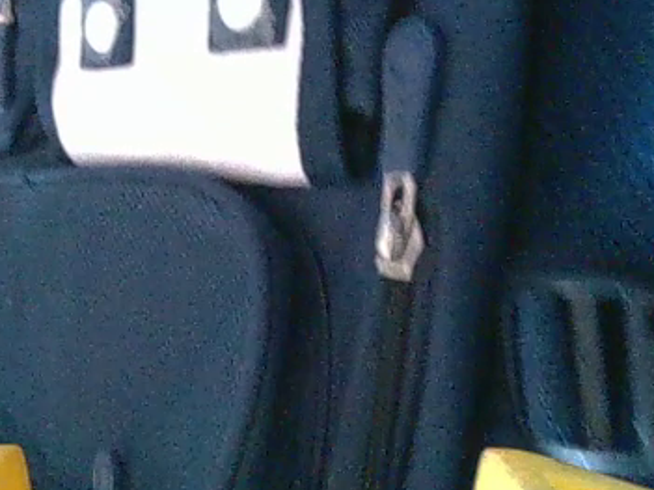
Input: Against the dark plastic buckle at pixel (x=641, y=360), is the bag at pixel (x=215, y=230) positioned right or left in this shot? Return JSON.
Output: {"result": "left"}
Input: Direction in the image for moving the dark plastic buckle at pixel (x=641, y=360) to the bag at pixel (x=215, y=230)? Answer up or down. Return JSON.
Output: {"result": "up"}
